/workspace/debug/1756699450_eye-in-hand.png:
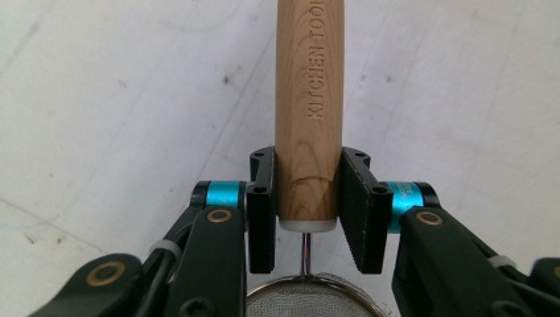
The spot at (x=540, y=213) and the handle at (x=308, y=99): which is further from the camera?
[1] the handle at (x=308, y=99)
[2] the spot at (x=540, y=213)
2
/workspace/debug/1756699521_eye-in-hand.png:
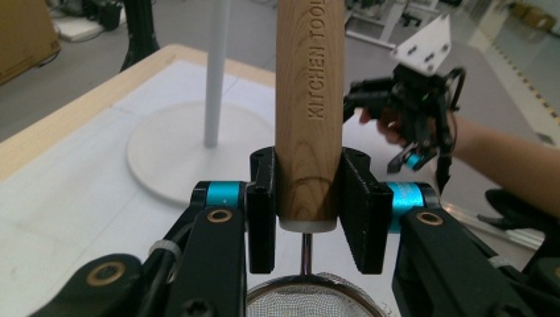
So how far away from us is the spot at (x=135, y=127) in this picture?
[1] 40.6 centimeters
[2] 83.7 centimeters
1
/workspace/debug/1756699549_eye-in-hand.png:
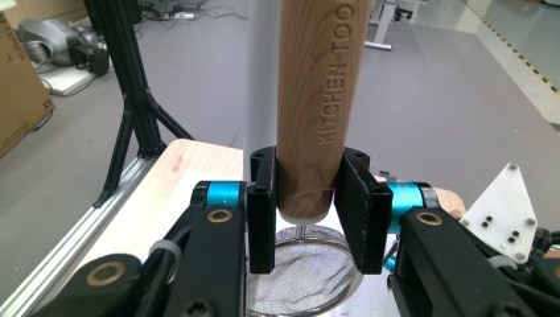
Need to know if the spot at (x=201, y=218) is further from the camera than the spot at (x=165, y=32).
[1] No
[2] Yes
1
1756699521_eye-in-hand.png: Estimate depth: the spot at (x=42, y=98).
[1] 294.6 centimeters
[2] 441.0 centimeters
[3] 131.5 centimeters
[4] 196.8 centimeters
3
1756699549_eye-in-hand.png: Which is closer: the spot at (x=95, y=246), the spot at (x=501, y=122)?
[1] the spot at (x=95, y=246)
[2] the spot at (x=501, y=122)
1
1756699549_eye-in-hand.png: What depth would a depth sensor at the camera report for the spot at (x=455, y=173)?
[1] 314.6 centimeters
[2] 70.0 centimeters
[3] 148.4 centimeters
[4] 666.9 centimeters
3
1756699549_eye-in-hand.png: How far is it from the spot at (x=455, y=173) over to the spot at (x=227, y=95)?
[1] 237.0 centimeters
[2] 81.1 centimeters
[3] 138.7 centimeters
3
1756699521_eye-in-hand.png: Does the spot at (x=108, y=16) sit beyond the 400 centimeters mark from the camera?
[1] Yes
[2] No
2
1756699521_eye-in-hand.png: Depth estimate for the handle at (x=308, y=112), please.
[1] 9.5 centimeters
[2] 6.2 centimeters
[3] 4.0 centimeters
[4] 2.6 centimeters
1
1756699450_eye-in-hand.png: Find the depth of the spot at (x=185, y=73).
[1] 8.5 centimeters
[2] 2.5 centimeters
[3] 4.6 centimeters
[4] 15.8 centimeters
4
